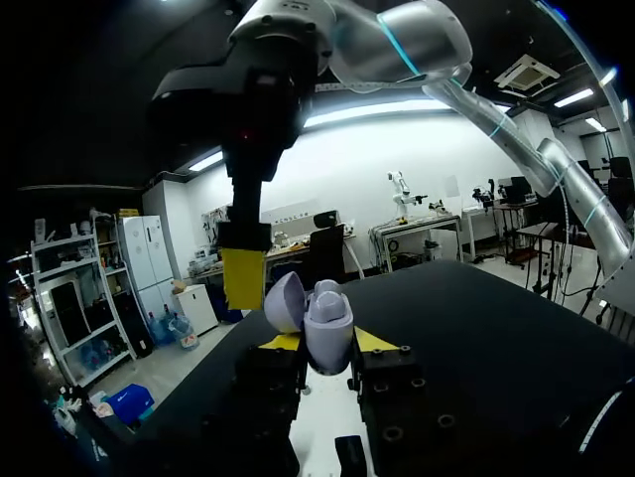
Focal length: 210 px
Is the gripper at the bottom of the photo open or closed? It is closed around a small lavender object.
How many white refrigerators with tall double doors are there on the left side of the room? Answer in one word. One
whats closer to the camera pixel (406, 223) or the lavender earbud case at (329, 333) the lavender earbud case at (329, 333)
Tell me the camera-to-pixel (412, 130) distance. 2.80 m
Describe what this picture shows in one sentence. A wide-angle view of a robotics lab shows a gripper holding a small lavender object over a black table, with a large silver robot arm overhead and shelves and workbenches in the background.
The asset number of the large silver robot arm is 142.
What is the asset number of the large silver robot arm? Asset number 142
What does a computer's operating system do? It manages the computer's hardware and lets other programs run on it.
